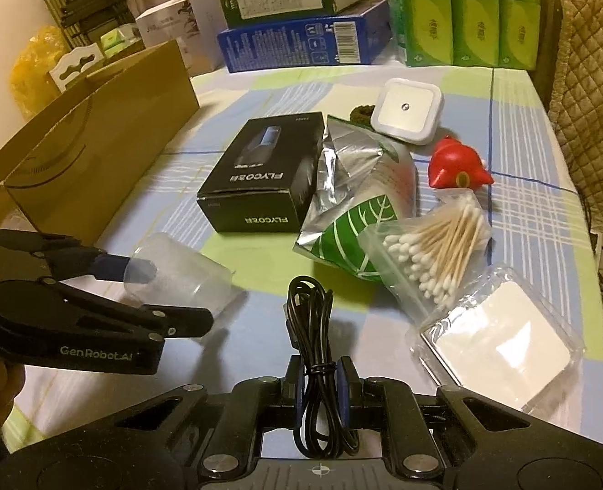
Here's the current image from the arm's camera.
camera distance: the surface at x=488, y=205 less than the surface at x=366, y=13? (Y/N) Y
distance camera the surface at x=527, y=177
Roughly is fine. Close to 0.27 m.
distance from camera to the surface at x=352, y=110? Roughly is fine. Looks like 0.40 m.
Guess how far the surface at x=457, y=29 is from the lens. Roughly is fine. I'd estimate 0.42 m.
Which is the more distant of the surface at x=220, y=109 and the surface at x=533, y=151? My answer is the surface at x=220, y=109.
For the log: distance between the surface at x=533, y=151 and the surface at x=457, y=29? Roughly is fine. My estimate is 0.27 m.
Length of the straight line joining the surface at x=488, y=205 and the surface at x=527, y=177? Roughly is fine. Around 0.07 m.
